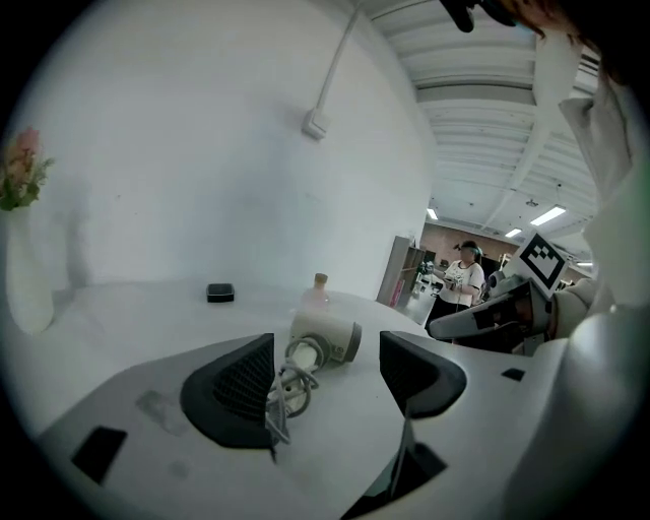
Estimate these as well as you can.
Question: What's nearer the camera in this picture, pixel x=353, y=228 or pixel x=291, y=127? Answer in a sentence.
Answer: Pixel x=291, y=127 is nearer.

Question: Estimate how far pixel x=447, y=166 lies from pixel x=346, y=224 in the physical scene. Tell me briefly.
Answer: ~113.2 inches

Question: Give the depth of pixel x=452, y=299 relative to the camera. Answer in a sentence.
Answer: I'd say 48.4 inches.

